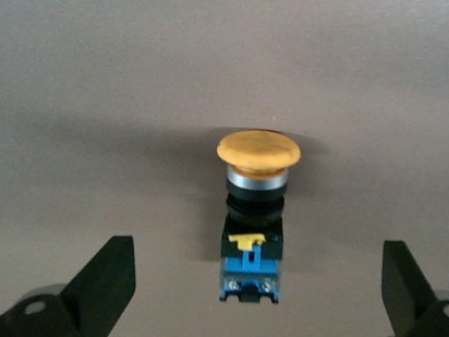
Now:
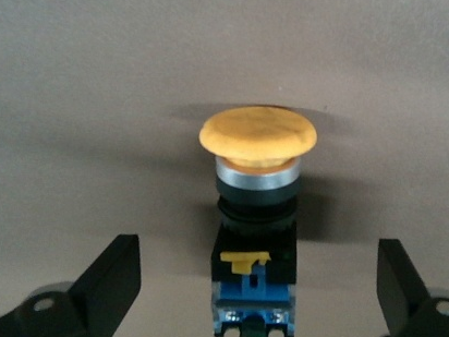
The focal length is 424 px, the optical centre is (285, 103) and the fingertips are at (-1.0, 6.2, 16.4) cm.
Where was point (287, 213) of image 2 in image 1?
[279, 207]
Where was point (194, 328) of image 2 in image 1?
[200, 294]
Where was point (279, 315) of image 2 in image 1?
[268, 285]
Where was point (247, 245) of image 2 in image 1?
[247, 230]
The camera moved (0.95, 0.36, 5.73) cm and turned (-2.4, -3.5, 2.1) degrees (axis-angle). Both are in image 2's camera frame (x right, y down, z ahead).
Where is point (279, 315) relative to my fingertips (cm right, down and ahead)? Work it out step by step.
Same point in image 1: (268, 285)
Lens distortion: small
Corrected for the turn = (268, 285) rotated by (2.4, 3.5, -2.1) degrees = (300, 264)
Shift in y = 264 - 315 = -51 px
Pixels from centre = 264 - 103 = 161 px
Depth = (focal length × move down - pixels from centre × move ahead) / shift = (424 × 0.36 - 161 × 5.73) / (-51) = (152.64 - 922.53) / (-51) = -769.89 / (-51) = 15.1 cm
Right of the camera = (x - centre x) × depth / focal length = (279 - 285) × 15.1 / 424 = -0.2 cm
Down from the camera = (y - centre y) × depth / focal length = (315 - 103) × 15.1 / 424 = 7.5 cm
From the fingertips = (right, down, depth) - fingertips = (-0.2, 7.5, 15.1) - (-1.0, 6.2, 16.4) = (0.8, 1.3, -1.3) cm
Between the fingers? maybe
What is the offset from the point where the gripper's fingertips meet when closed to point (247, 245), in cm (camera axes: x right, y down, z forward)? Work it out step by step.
Same point in image 1: (247, 230)
Lens distortion: small
Corrected for the turn = (247, 230) rotated by (2.4, 3.5, -2.1) degrees = (278, 211)
Shift in y = 211 - 245 = -34 px
Pixels from centre = 211 - 103 = 108 px
Depth = (focal length × move down - pixels from centre × move ahead) / shift = (424 × 0.36 - 108 × 5.73) / (-34) = (152.64 - 618.84) / (-34) = -466.2 / (-34) = 13.7 cm
Right of the camera = (x - centre x) × depth / focal length = (247 - 285) × 13.7 / 424 = -1.2 cm
Down from the camera = (y - centre y) × depth / focal length = (245 - 103) × 13.7 / 424 = 4.6 cm
From the fingertips = (right, down, depth) - fingertips = (-1.2, 4.6, 13.7) - (-1.0, 6.2, 16.4) = (-0.2, -1.6, -2.7) cm
Between the fingers? no
